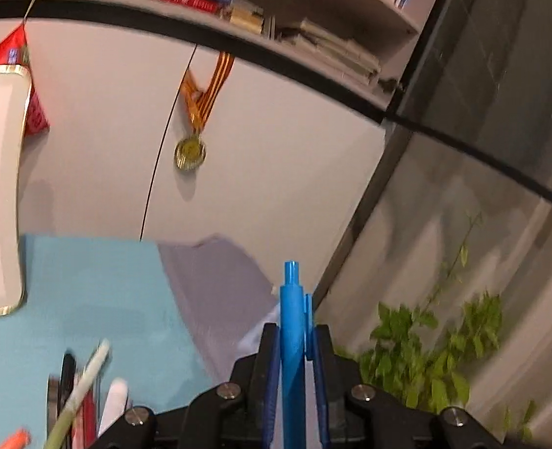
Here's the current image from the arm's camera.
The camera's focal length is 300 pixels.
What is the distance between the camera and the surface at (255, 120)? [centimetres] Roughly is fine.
around 59 centimeters
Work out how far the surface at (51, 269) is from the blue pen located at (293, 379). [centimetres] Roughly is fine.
around 34 centimeters
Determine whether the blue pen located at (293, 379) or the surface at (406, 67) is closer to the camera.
the blue pen located at (293, 379)
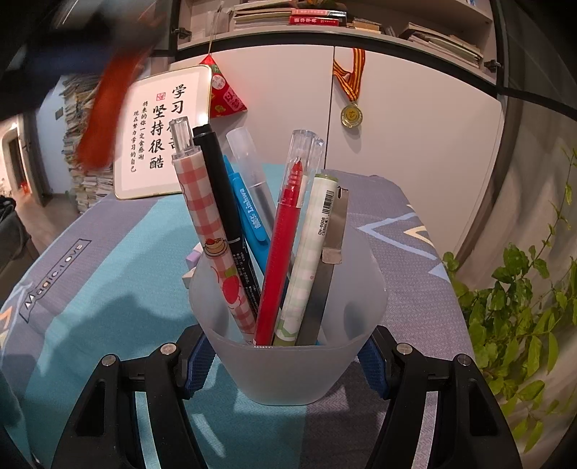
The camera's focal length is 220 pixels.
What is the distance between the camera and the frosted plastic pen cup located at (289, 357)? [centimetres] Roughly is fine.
around 7 centimeters
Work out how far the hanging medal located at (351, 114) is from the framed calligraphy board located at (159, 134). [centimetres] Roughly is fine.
around 45 centimeters
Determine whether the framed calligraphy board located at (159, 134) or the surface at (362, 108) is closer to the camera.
the framed calligraphy board located at (159, 134)
